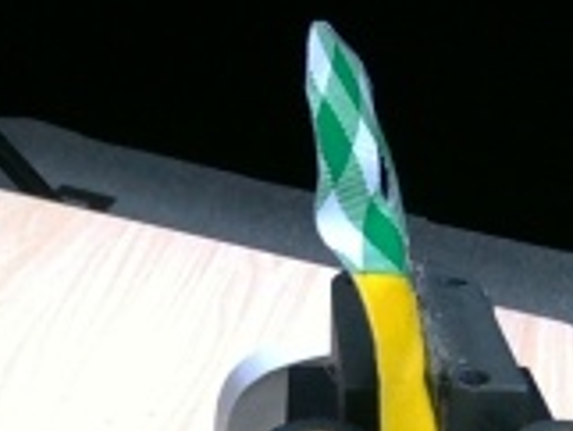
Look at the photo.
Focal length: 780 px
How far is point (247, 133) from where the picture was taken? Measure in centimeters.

~155.2 centimeters.

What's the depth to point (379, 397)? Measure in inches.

~3.3 inches.

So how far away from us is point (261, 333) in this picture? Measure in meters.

~0.529 meters.

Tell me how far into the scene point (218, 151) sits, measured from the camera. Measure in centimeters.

~159.3 centimeters.

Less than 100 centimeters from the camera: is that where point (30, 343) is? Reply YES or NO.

YES.

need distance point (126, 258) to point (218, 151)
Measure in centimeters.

~101.7 centimeters.

